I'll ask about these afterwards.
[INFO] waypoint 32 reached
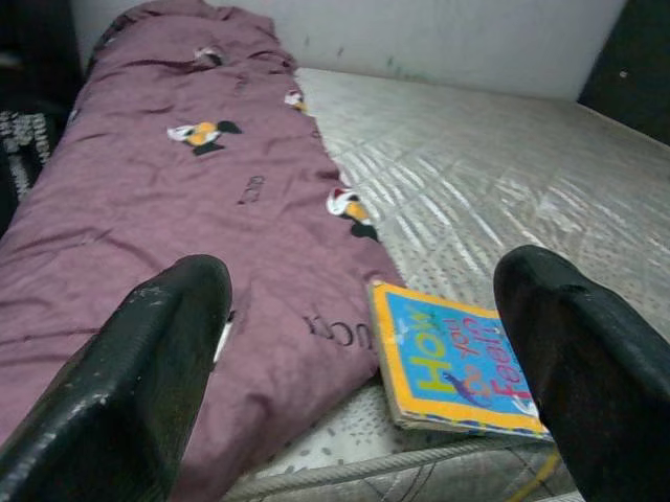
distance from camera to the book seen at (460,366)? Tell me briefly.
Roughly 411 mm from the viewpoint.
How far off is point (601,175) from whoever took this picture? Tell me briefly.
I'd say 1044 mm.
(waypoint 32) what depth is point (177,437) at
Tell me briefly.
I'd say 72 mm.
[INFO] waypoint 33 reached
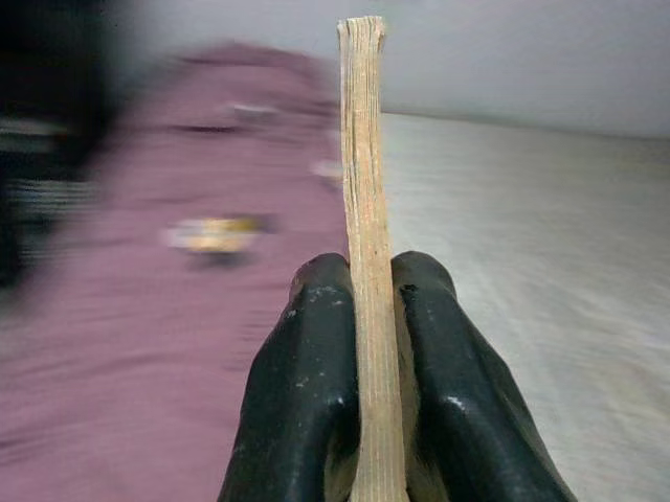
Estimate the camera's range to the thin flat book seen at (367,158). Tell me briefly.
I'd estimate 105 mm.
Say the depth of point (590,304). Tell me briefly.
About 655 mm from the camera.
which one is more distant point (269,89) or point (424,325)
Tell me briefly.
Point (269,89) is more distant.
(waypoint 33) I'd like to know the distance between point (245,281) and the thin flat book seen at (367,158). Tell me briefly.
Close to 489 mm.
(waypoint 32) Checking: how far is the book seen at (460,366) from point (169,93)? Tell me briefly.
About 790 mm.
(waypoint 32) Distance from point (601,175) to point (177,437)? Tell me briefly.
~1203 mm
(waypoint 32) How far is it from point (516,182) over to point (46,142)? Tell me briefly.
My estimate is 1056 mm.
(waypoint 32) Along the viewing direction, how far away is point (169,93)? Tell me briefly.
About 877 mm from the camera.
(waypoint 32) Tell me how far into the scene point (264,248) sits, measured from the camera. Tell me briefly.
Maybe 518 mm.
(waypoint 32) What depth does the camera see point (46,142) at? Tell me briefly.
Looks like 980 mm.
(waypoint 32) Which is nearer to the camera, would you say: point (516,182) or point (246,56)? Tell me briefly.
Point (516,182) is nearer.
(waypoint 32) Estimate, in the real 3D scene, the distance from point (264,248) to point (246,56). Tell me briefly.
I get 819 mm.
